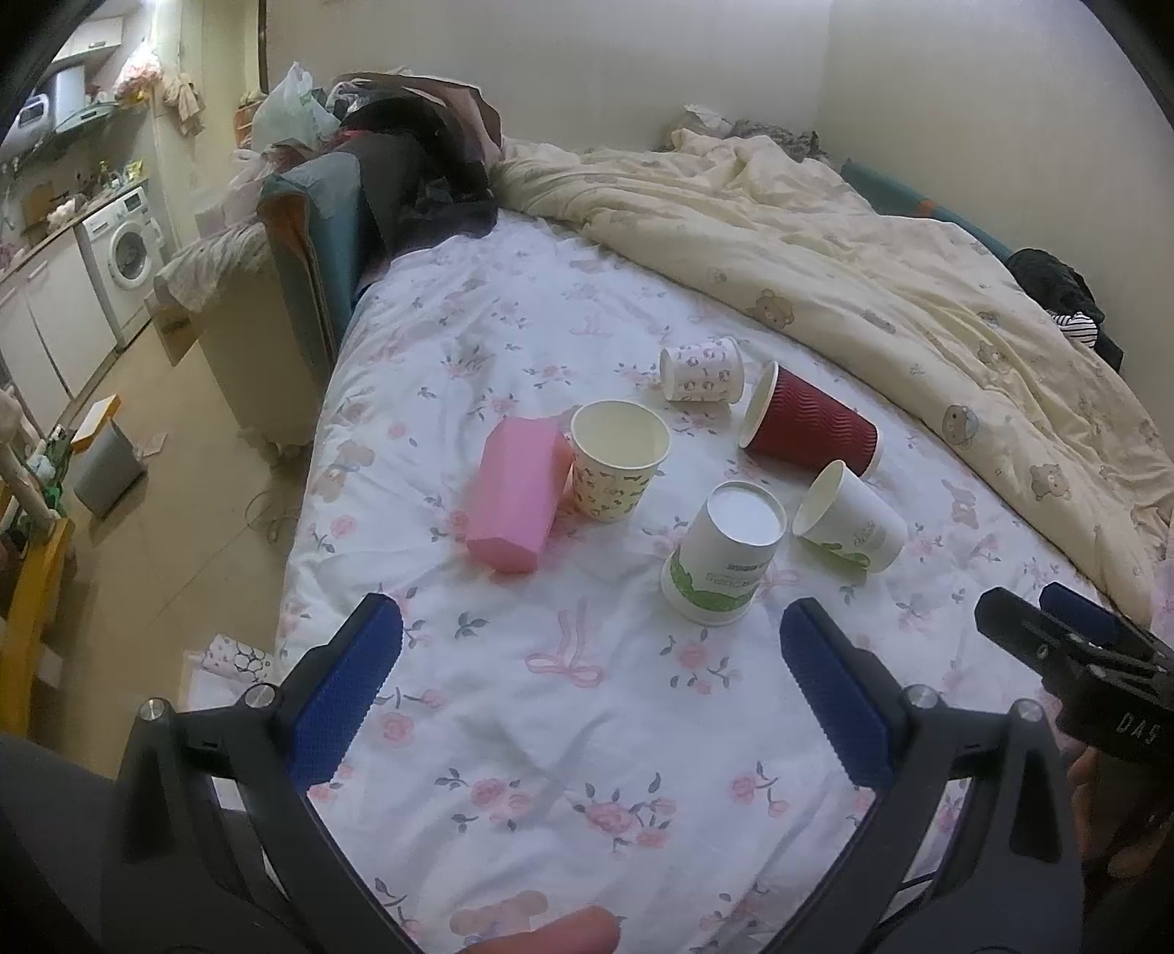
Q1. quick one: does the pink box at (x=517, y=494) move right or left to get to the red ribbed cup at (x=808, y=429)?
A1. right

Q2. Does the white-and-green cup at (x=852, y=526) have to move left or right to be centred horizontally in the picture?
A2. left

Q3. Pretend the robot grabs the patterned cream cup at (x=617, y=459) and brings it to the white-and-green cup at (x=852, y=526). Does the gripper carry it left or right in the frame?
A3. right

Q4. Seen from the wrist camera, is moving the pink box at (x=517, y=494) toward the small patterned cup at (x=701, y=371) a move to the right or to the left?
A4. right

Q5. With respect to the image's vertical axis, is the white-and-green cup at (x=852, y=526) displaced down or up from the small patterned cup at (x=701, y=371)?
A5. down

